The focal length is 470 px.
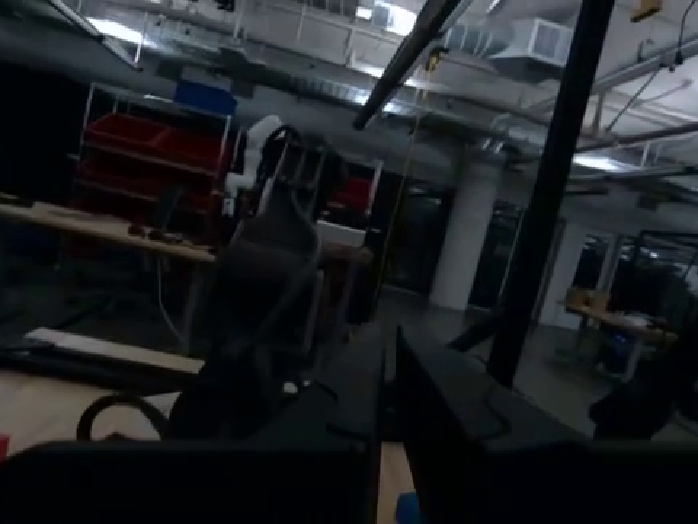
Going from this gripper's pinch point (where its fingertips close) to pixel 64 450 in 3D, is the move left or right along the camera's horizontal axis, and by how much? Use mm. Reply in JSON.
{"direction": "left", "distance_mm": 32}

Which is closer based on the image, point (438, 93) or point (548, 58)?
point (548, 58)

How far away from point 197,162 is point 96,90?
46.07 inches

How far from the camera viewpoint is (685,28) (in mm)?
3085

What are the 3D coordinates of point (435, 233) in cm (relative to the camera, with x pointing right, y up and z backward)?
(94.9, 30.9, -517.1)

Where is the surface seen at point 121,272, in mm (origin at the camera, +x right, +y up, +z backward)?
(-1982, -96, -4096)

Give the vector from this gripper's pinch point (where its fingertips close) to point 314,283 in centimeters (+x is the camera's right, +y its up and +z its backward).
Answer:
(-3.5, 0.5, -22.7)

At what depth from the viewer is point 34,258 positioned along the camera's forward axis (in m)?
3.94

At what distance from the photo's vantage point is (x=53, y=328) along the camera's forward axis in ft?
10.17

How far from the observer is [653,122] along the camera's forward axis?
439.2cm

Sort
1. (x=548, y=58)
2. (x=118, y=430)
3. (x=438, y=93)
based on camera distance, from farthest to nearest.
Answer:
(x=438, y=93), (x=548, y=58), (x=118, y=430)

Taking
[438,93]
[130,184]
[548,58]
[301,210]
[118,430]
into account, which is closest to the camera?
[301,210]

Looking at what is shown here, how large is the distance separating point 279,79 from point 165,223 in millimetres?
2134

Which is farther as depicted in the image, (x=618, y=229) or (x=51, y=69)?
(x=618, y=229)

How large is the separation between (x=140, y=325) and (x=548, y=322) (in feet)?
13.42

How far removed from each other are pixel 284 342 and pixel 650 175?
557.6cm

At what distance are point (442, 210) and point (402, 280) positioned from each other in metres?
0.88

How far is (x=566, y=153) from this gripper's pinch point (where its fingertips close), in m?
0.66

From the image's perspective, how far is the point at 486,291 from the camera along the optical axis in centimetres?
522.0

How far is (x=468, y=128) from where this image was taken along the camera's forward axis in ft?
16.67

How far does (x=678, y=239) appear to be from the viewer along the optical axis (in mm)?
4869

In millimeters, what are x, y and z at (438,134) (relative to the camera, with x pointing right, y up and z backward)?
(967, 1375, -5099)

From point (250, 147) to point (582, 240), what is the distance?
3.81m

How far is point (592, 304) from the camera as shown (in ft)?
16.15

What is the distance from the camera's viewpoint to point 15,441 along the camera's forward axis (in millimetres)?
511

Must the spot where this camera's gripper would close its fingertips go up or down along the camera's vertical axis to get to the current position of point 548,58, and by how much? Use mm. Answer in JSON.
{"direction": "up", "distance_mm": 1652}

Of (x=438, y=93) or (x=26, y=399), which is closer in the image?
(x=26, y=399)
